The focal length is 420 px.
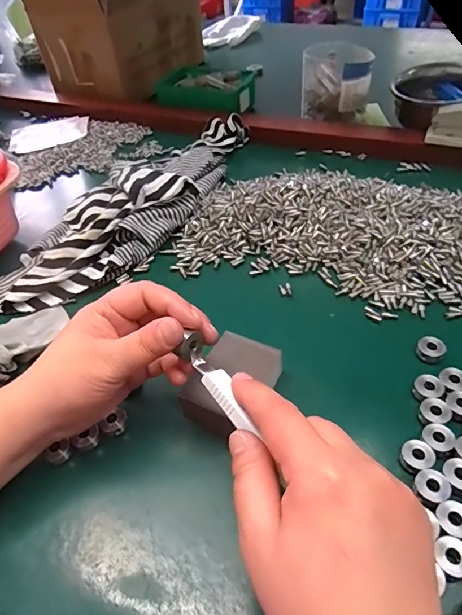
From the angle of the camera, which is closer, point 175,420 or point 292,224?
point 175,420

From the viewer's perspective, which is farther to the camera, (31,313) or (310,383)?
(31,313)

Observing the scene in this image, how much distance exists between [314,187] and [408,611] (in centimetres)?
40.8

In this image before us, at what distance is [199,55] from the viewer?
2.772 ft

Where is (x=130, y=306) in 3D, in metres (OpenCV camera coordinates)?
(-0.063, -0.001, 0.265)

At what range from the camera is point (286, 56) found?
1002mm

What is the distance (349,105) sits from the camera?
0.608 m

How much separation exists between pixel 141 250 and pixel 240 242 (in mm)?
104

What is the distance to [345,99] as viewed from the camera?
601 mm

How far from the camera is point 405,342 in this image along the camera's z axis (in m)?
0.346

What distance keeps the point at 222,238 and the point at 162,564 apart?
0.303m

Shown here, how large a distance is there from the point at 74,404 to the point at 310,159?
47.4cm

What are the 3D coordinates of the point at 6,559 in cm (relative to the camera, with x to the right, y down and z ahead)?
(-13.3, 14.9, 24.9)

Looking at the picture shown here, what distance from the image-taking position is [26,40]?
92.2 cm

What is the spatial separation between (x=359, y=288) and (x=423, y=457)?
16.6 centimetres

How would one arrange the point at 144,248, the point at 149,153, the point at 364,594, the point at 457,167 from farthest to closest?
the point at 149,153 > the point at 457,167 > the point at 144,248 > the point at 364,594

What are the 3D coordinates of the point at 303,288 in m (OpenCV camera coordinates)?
(0.068, -0.018, 0.400)

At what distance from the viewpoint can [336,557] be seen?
0.508ft

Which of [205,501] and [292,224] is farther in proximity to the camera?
[292,224]

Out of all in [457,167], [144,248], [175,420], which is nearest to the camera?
[175,420]

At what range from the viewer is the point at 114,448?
0.297 m

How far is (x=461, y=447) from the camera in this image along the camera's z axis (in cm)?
27.0

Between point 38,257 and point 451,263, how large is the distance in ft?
1.326
